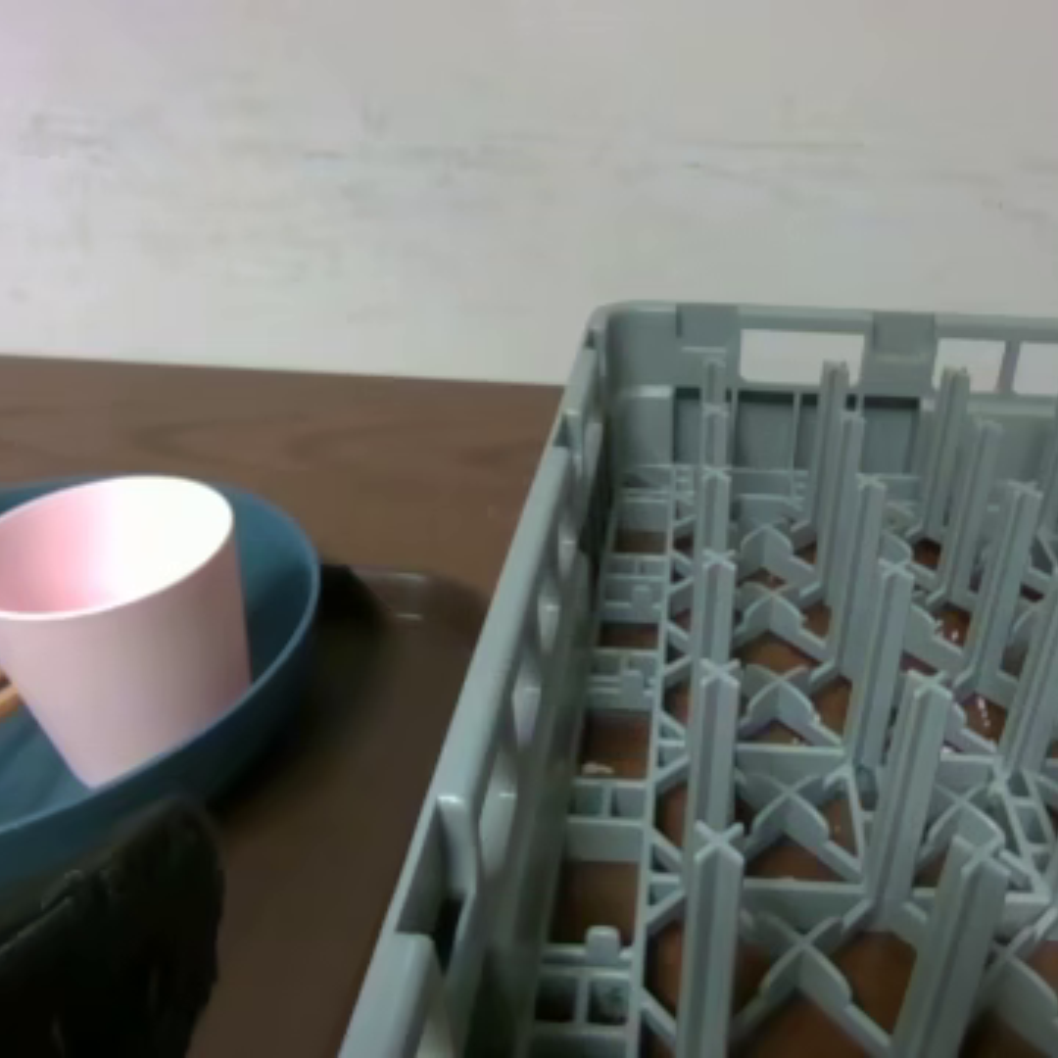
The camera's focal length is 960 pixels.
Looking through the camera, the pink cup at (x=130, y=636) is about 26 cm away.
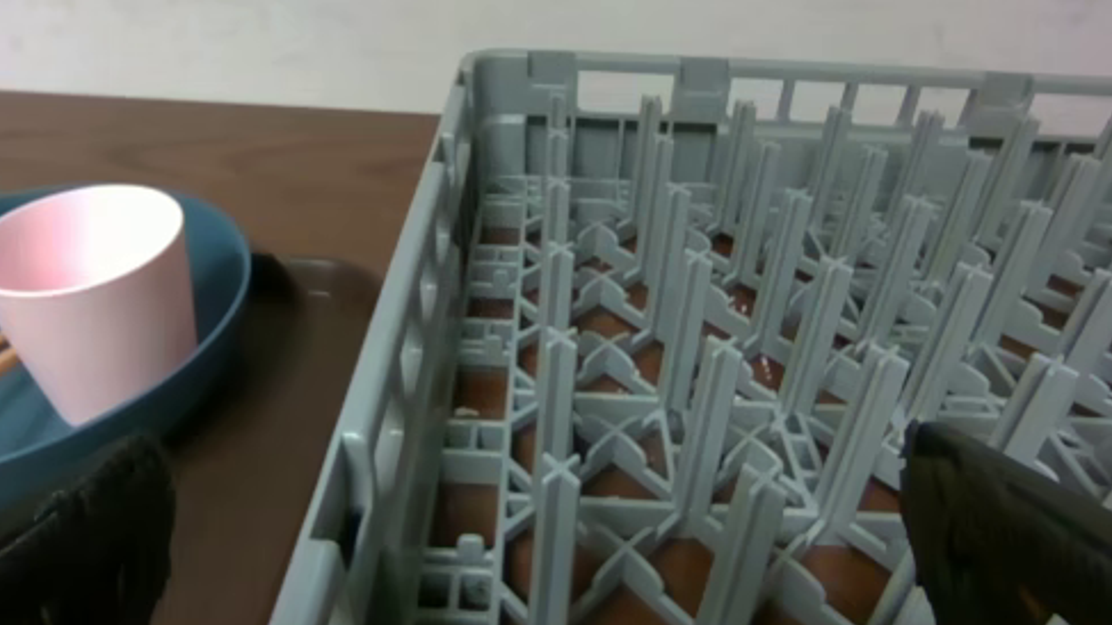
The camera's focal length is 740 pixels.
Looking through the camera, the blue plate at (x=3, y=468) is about 24 cm away.
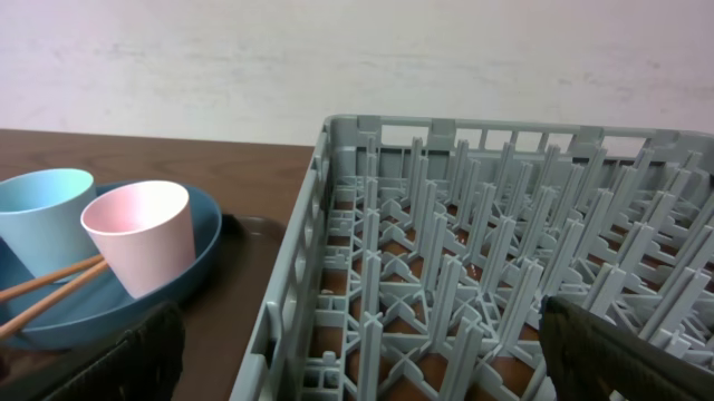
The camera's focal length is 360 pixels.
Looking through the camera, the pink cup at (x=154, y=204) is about 31 cm away.
